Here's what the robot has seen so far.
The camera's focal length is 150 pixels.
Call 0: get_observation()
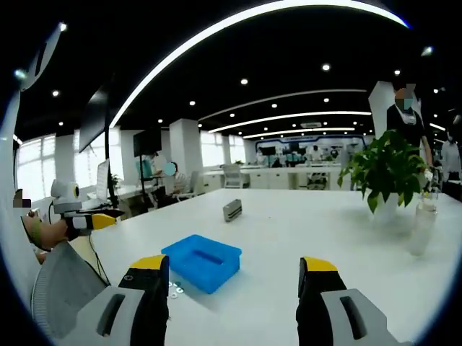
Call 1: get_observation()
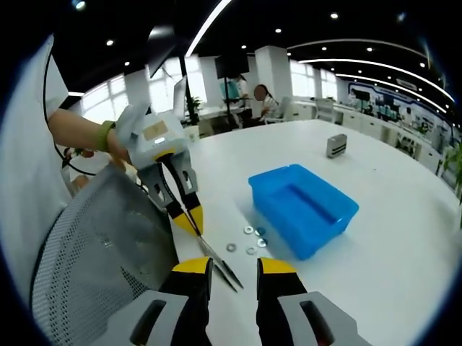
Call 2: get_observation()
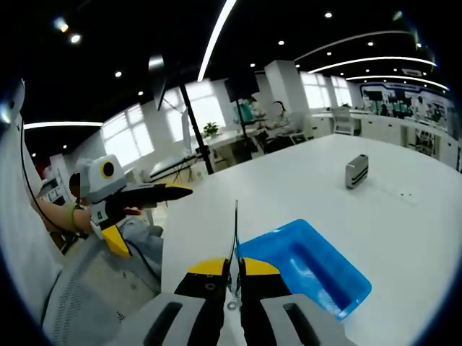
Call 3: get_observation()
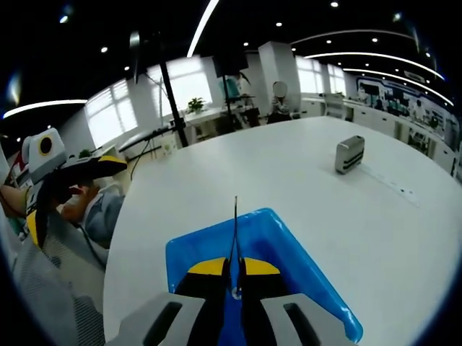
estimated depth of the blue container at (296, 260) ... 4.5 inches
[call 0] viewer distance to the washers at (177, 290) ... 9.7 inches
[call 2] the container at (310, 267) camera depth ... 7.3 inches
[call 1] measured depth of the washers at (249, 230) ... 9.3 inches
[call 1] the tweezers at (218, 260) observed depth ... 7.7 inches
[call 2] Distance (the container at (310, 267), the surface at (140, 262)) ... 12.0 inches
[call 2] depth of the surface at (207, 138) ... 116.5 inches
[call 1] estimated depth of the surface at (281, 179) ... 11.7 inches
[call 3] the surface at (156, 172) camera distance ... 18.3 inches
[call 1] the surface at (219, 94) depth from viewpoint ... 152.5 inches
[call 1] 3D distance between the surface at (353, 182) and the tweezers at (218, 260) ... 14.3 inches
